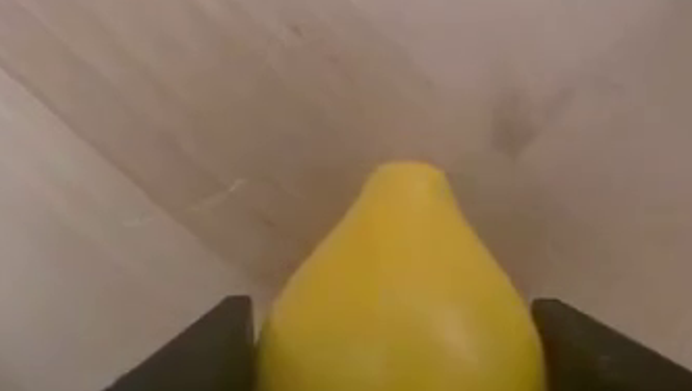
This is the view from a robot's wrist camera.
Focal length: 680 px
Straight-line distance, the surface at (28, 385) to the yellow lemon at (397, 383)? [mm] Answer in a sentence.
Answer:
Measured point to point, the surface at (28, 385) and the yellow lemon at (397, 383) are 79 millimeters apart.
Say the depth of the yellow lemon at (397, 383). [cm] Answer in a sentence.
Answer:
The yellow lemon at (397, 383) appears at a camera distance of 8.5 centimeters.
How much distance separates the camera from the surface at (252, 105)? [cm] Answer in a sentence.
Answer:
Relative to the camera, the surface at (252, 105) sits at a depth of 12.0 centimeters.
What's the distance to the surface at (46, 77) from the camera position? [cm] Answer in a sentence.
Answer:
The distance from the camera to the surface at (46, 77) is 11.8 centimeters.
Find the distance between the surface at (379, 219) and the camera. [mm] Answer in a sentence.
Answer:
Measured from the camera, the surface at (379, 219) is 95 millimeters away.
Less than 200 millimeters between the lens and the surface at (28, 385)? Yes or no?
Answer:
Yes.
